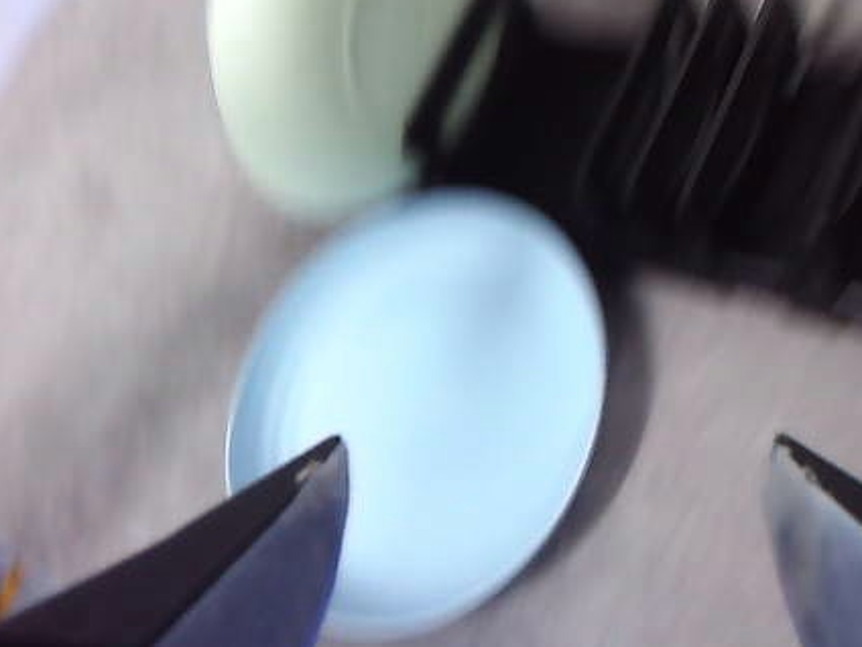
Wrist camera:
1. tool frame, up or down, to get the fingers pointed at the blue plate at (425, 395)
down
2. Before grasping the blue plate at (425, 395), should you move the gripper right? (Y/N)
N
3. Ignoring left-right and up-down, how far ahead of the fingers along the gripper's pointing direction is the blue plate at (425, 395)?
about 10.9 inches
